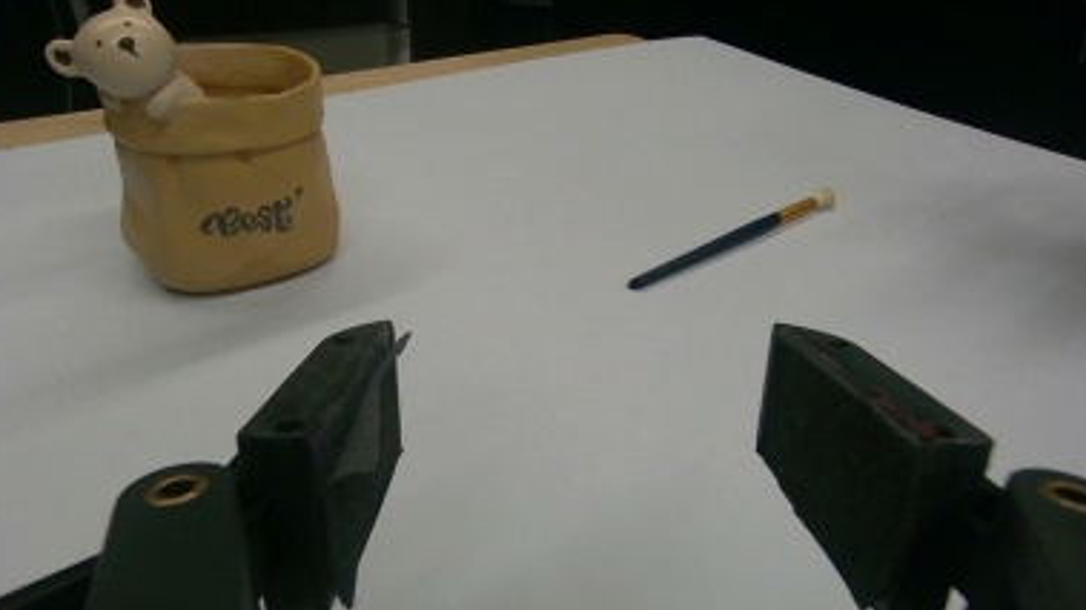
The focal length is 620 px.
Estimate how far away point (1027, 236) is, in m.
0.357
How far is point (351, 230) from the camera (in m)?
0.299
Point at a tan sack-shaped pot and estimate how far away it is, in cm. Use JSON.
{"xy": [227, 201], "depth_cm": 22.8}
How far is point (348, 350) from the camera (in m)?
0.090
